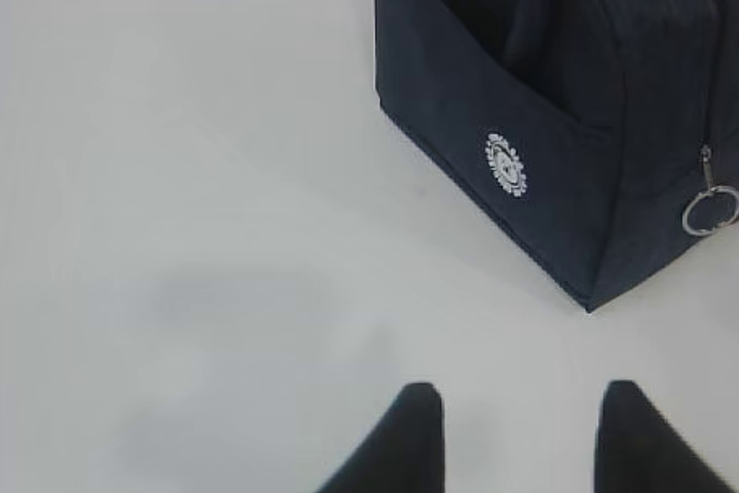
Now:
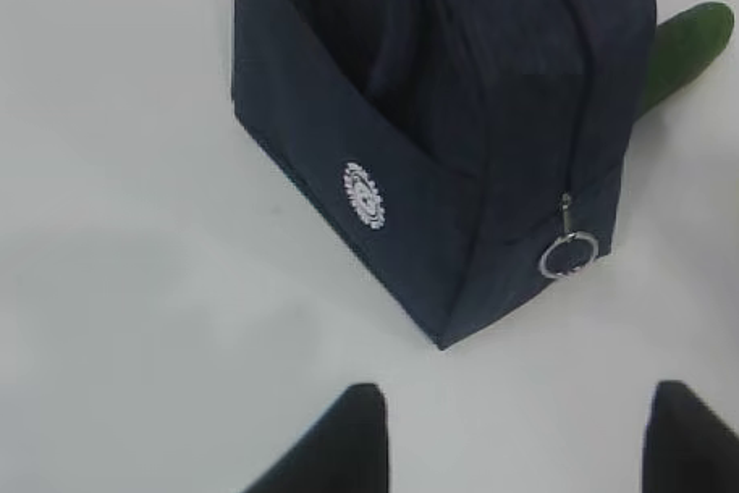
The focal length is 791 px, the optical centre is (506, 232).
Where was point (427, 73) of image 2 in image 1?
[561, 32]
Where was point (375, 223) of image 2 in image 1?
[518, 191]
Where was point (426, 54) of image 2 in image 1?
[559, 13]
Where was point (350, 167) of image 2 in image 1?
[491, 138]
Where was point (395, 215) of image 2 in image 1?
[536, 181]
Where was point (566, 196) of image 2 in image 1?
[706, 148]
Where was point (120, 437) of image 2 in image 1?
[299, 399]
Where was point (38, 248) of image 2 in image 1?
[218, 236]
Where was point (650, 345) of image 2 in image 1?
out of view
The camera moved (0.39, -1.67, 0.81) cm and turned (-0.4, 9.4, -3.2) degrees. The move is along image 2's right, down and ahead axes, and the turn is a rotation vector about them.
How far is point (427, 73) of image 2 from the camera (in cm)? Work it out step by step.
In image 1: (561, 32)
Lens distortion: small
Corrected for the turn = (561, 32) rotated by (0.4, -9.4, 3.2) degrees = (442, 26)
Parallax in y = 26 - 73 = -47 px
Pixels from centre = 26 - 232 = -206 px
Depth = (focal length * move down - pixels from centre * move ahead) / parallax = (791 * (-1.67) - (-206) * 0.81) / (-47) = (-1320.97 - (-166.86)) / (-47) = -1154.11 / (-47) = 24.6 cm
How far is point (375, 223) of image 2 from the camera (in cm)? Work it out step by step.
In image 1: (518, 191)
Lens distortion: small
Corrected for the turn = (518, 191) rotated by (0.4, -9.4, 3.2) degrees = (390, 182)
Parallax in y = 182 - 223 = -41 px
Pixels from centre = 182 - 232 = -50 px
Depth = (focal length * move down - pixels from centre * move ahead) / parallax = (791 * (-1.67) - (-50) * 0.81) / (-41) = (-1320.97 - (-40.5)) / (-41) = -1280.47 / (-41) = 31.2 cm
